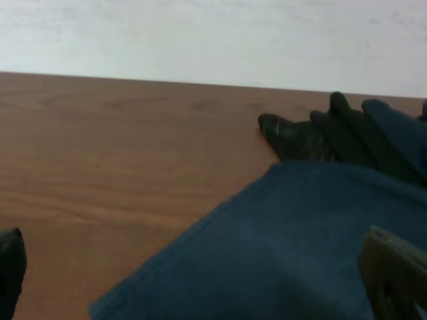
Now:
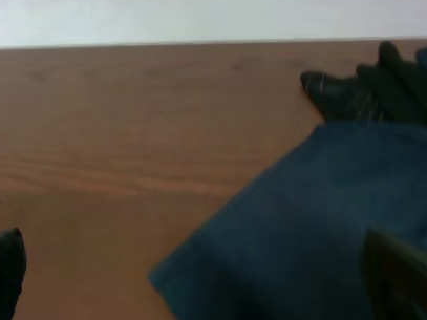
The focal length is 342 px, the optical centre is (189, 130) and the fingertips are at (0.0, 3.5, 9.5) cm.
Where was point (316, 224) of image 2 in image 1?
[267, 258]
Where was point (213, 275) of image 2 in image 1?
[158, 309]
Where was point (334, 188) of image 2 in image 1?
[287, 223]
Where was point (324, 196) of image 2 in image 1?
[277, 231]
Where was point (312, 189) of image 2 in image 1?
[265, 224]
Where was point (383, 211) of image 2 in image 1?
[331, 248]
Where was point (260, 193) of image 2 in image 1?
[214, 226]
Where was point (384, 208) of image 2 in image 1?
[334, 244]
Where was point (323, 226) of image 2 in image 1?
[274, 261]
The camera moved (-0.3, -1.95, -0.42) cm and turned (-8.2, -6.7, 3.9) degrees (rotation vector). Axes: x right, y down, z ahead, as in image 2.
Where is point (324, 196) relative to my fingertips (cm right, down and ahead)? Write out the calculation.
In image 1: (277, 231)
Lens distortion: small
Without the rotation = (277, 231) rotated by (8.2, 6.7, -3.9) degrees = (323, 175)
Parallax in y = 175 - 196 = -21 px
Pixels from centre = 175 - 130 = 45 px
Depth = (focal length · move down - pixels from centre · move ahead) / parallax = (342 · (-1.95) - 45 · (-0.42)) / (-21) = (-666.9 - (-18.9)) / (-21) = -648 / (-21) = 30.9 cm
Right of the camera = (x - centre x) · depth / focal length = (324 - 189) · 30.9 / 342 = 12.2 cm
Down from the camera = (y - centre y) · depth / focal length = (196 - 130) · 30.9 / 342 = 6.0 cm
Offset = (right, down, depth) - fingertips = (12.2, 6.0, 30.9) - (0.0, 3.5, 9.5) = (12.2, 2.5, 21.4) cm
Between the fingers? no
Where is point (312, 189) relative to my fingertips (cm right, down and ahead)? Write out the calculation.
In image 1: (265, 224)
Lens distortion: small
Without the rotation = (265, 224) rotated by (8.2, 6.7, -3.9) degrees = (310, 169)
Parallax in y = 169 - 189 = -20 px
Pixels from centre = 169 - 130 = 39 px
Depth = (focal length · move down - pixels from centre · move ahead) / parallax = (342 · (-1.95) - 39 · (-0.42)) / (-20) = (-666.9 - (-16.38)) / (-20) = -650.52 / (-20) = 32.5 cm
Right of the camera = (x - centre x) · depth / focal length = (312 - 189) · 32.5 / 342 = 11.7 cm
Down from the camera = (y - centre y) · depth / focal length = (189 - 130) · 32.5 / 342 = 5.6 cm
Offset = (right, down, depth) - fingertips = (11.7, 5.6, 32.5) - (0.0, 3.5, 9.5) = (11.7, 2.1, 23.0) cm
Between the fingers? no
